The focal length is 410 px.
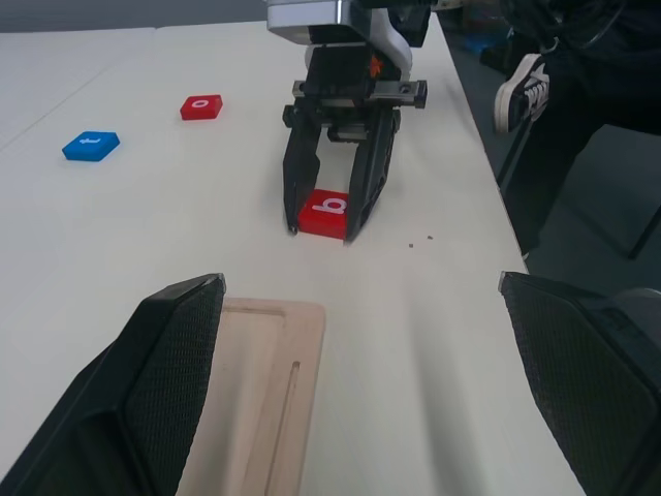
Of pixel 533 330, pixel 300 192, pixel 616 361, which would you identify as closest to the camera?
pixel 616 361

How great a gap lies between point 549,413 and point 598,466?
0.01 m

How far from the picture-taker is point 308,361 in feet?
0.57

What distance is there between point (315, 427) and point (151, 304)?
0.10 m

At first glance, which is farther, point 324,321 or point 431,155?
point 431,155

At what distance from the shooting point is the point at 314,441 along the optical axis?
0.496 ft

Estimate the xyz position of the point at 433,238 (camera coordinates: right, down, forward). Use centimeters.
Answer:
(5.5, -0.4, 23.2)

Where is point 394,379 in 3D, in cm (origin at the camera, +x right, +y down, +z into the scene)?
(2.4, 5.5, 16.8)

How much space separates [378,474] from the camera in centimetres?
14.2

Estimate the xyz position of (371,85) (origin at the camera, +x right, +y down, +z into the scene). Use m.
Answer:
(0.020, -0.087, 0.226)

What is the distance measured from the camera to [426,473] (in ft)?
0.46

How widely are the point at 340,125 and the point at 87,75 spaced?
379mm

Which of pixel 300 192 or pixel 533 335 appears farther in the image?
pixel 300 192

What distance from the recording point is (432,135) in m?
0.32

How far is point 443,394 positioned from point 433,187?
0.14 metres

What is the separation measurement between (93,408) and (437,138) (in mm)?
298

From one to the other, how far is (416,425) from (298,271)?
0.10 meters

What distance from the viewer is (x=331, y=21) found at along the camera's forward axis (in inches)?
7.05

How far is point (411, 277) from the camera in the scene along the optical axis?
210mm

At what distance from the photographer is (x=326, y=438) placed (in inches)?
5.97

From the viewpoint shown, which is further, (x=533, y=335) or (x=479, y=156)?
(x=479, y=156)

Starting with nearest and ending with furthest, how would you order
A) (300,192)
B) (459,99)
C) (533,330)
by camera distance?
(533,330), (300,192), (459,99)

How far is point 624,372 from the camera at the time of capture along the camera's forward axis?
0.06 meters
